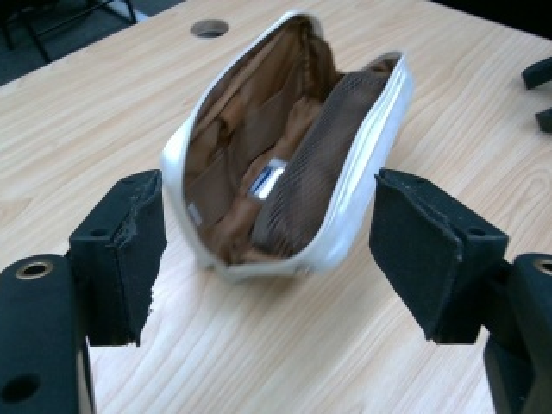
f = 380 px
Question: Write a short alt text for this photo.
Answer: An open white pouch with a brown lining sits on a light wooden table between two black gripper fingers.

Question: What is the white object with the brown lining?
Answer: An open zippered pouch

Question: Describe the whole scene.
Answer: A white zippered pouch stands open on a pale wood-grain table, showing its brown lining, a mesh pocket and a small white and blue item inside. Black gripper fingers reach in from the left and right sides. A round hole in the tabletop and a bit of dark floor can be seen behind the pouch.

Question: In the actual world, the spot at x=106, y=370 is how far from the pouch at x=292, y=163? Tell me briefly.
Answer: Straight line: 183 millimeters.

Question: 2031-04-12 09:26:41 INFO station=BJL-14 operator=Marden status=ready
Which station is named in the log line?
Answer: The station is BJL-14.

